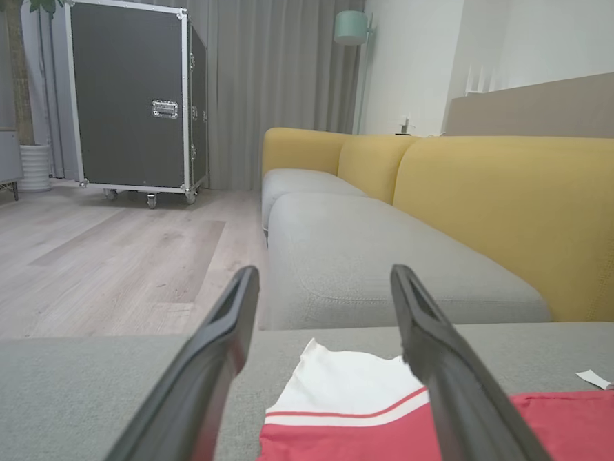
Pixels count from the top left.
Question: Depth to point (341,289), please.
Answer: 61.9 centimeters

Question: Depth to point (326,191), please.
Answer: 175.8 centimeters

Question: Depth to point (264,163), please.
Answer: 286.0 centimeters

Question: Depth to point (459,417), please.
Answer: 5.9 centimeters

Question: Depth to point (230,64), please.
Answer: 334.1 centimeters

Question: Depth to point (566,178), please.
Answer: 72.7 centimeters

